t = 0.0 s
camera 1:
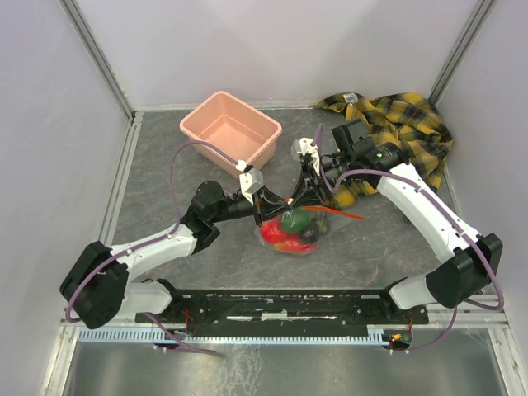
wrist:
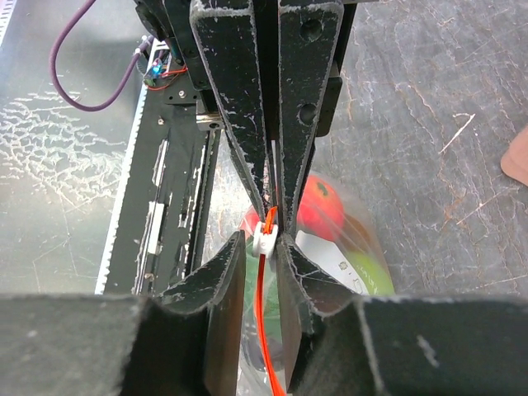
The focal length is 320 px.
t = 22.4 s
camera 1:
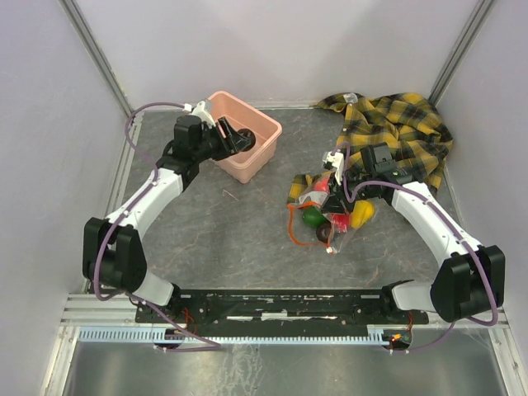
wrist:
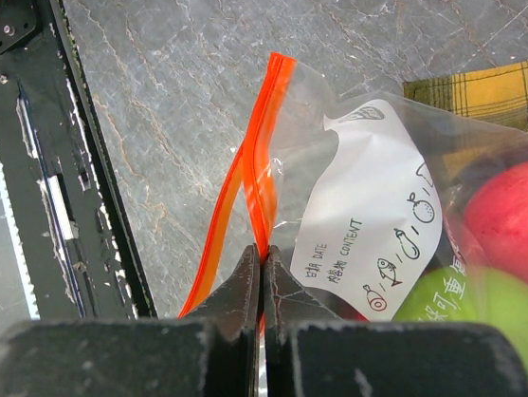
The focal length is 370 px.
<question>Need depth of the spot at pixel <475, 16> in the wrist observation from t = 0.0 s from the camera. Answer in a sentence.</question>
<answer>The spot at pixel <475, 16> in the wrist observation from t = 0.0 s is at a depth of 43.5 cm.</answer>
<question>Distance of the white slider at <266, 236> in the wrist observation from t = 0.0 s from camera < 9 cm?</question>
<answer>no</answer>
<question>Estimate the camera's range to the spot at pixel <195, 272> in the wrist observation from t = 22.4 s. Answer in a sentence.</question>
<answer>The camera is separated from the spot at pixel <195, 272> in the wrist observation from t = 22.4 s by 32.8 cm.</answer>
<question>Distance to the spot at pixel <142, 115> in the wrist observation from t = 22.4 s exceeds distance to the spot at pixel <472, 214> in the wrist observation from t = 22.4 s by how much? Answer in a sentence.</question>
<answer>Depth-wise, the spot at pixel <142, 115> in the wrist observation from t = 22.4 s exceeds the spot at pixel <472, 214> in the wrist observation from t = 22.4 s by 15.1 cm.</answer>
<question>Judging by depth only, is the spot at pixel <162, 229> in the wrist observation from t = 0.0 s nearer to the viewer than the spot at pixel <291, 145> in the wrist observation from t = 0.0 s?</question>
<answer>no</answer>
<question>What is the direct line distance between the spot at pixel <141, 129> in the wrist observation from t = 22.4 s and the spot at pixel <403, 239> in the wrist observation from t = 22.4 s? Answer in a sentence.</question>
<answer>The real-world distance between the spot at pixel <141, 129> in the wrist observation from t = 22.4 s and the spot at pixel <403, 239> in the wrist observation from t = 22.4 s is approximately 29.0 cm.</answer>
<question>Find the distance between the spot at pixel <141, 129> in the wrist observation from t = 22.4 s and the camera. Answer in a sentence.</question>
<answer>The distance from the camera to the spot at pixel <141, 129> in the wrist observation from t = 22.4 s comes out to 35.7 cm.</answer>
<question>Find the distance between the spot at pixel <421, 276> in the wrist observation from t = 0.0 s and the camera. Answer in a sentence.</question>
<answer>The spot at pixel <421, 276> in the wrist observation from t = 0.0 s is at a depth of 36.1 cm.</answer>
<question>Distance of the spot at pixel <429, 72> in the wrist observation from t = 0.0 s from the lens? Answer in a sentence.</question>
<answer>The picture puts the spot at pixel <429, 72> in the wrist observation from t = 0.0 s at a depth of 42.6 cm.</answer>
